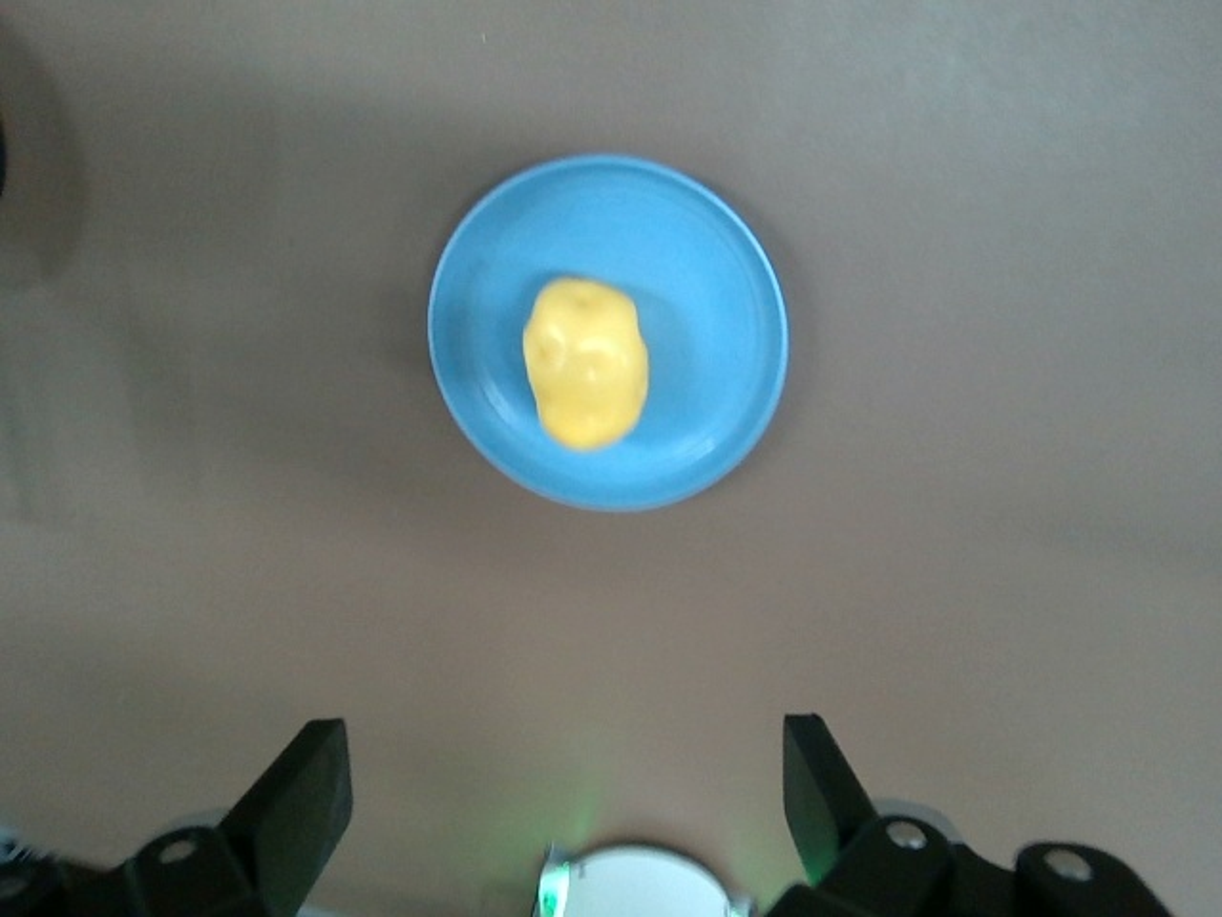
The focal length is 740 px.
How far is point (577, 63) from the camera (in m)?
0.364
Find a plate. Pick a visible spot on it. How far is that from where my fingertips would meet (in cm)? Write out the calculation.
Where the fingertips would meet: at (567, 730), depth ≈ 16.4 cm
Plate: at (631, 224), depth ≈ 38.7 cm
Ahead = object depth - fingertip depth = 38.7 - 16.4 = 22.3 cm
Right of the fingertips ≈ 1.9 cm
Down from the fingertips ≈ -18.4 cm
Straight-line distance = √(ahead² + right² + down²) = √(22.3² + 1.9² + (-18.4)²) = 29.0 cm
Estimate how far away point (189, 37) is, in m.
0.386
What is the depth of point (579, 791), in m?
0.591
